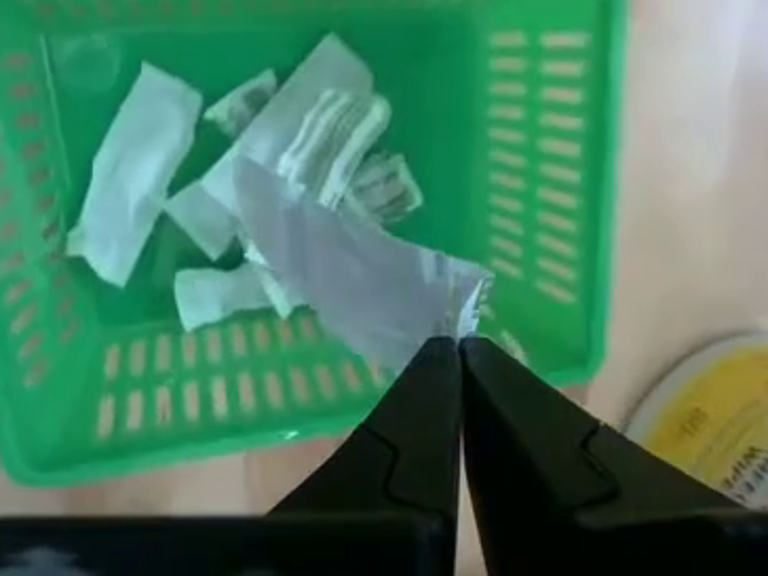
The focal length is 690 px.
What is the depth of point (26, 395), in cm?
15.2
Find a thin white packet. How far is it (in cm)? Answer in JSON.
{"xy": [150, 133], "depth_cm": 18.7}
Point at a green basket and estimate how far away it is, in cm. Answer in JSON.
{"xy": [480, 26], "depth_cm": 20.6}
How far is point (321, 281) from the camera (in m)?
0.128
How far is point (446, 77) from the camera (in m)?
0.210
